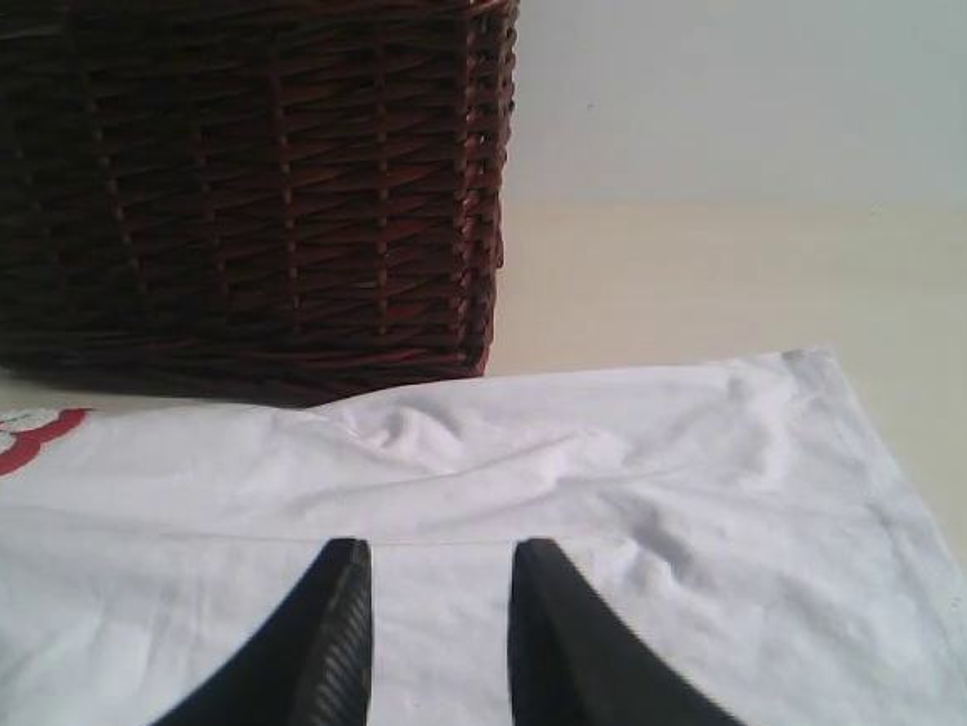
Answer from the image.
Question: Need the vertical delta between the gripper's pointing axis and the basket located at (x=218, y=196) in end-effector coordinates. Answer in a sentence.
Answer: Moving 1.3 cm up aligns it.

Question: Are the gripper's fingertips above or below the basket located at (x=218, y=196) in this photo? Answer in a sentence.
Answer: The gripper's fingertips appear below the basket located at (x=218, y=196) in the photo.

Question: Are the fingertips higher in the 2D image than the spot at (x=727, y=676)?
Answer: Yes.

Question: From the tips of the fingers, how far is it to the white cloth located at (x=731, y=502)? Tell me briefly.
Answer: My estimate: 30.0 cm.

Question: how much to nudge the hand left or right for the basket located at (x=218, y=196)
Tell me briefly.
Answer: About 9.9 cm left, I think.

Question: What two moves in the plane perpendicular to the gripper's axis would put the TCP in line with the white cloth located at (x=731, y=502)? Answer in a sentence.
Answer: Move the gripper 14.0 cm right and 12.0 cm down.

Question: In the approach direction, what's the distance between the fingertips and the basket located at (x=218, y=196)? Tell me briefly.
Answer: 29.0 cm along the approach axis.

